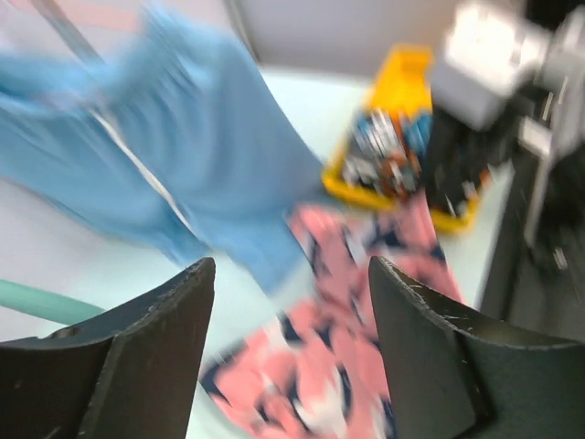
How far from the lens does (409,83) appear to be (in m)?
0.76

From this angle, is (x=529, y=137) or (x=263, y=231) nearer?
(x=529, y=137)

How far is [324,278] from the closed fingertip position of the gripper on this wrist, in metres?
0.37

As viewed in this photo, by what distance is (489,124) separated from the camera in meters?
0.23

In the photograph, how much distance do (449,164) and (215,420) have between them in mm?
486

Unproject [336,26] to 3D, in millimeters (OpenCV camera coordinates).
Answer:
(94, -449, 813)

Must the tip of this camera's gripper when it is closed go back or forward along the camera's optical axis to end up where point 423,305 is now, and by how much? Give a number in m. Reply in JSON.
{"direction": "back", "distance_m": 0.056}

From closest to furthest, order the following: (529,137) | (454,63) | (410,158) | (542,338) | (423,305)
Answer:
(542,338), (423,305), (454,63), (529,137), (410,158)

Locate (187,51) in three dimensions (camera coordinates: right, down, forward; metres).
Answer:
(-0.113, -0.179, 0.371)

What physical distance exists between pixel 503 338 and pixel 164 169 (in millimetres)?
524

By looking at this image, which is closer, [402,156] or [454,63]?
[454,63]

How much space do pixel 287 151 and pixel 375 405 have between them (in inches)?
14.84

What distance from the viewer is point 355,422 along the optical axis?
19.05 inches

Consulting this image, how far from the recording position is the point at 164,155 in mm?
499

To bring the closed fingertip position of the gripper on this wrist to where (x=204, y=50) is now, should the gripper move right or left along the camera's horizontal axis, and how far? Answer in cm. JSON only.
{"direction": "left", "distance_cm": 9.4}

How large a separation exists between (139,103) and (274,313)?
1.206 feet

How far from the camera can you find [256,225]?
668mm

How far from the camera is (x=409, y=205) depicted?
0.988 feet

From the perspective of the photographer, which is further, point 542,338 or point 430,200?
point 430,200

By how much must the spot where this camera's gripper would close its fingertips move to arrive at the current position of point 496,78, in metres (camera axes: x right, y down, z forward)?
(0.101, -0.089, 0.025)

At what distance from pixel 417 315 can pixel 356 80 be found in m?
0.81

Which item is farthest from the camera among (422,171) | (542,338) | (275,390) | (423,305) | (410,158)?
(410,158)

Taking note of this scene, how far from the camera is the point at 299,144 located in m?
0.52

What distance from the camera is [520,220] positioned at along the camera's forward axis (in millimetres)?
576

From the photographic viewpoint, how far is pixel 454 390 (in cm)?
7.0

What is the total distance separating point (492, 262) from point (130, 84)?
55.7 cm

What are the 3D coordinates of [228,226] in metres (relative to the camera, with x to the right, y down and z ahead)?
(-0.122, 0.008, 0.655)
